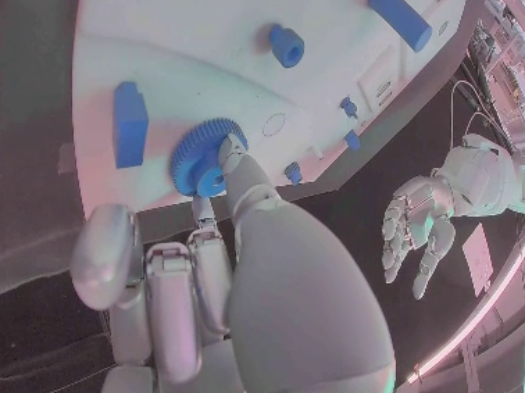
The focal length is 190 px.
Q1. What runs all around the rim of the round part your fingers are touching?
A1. Small teeth

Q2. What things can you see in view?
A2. Blue parts, a white table, robot hands

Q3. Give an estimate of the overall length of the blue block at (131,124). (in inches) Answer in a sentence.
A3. Tip to tip, the blue block at (131,124) measures about 1.2 in.

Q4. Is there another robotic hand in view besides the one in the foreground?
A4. Yes, there is another robotic hand on the right.

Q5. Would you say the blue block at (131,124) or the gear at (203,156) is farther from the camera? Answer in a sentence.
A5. Between the blue block at (131,124) and the gear at (203,156), the greater distance from the camera belongs to the gear.

